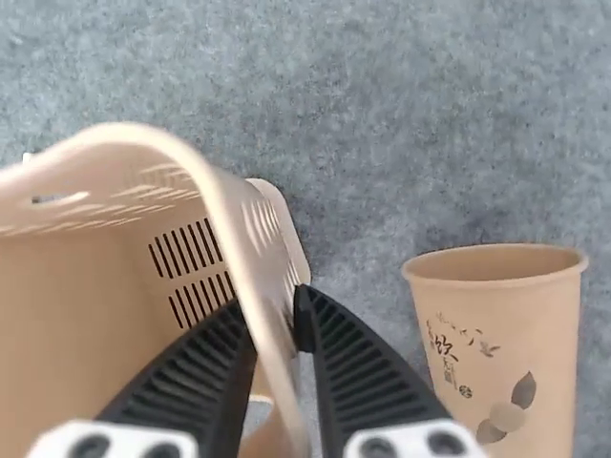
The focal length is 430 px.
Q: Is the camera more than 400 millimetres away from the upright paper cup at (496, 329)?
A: nope
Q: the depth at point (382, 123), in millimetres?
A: 232 millimetres
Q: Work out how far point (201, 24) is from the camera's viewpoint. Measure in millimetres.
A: 240 millimetres
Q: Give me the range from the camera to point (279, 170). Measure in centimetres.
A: 23.7 centimetres
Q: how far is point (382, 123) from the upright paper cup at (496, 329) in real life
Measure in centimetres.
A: 11.9 centimetres
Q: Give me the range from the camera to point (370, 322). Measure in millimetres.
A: 234 millimetres
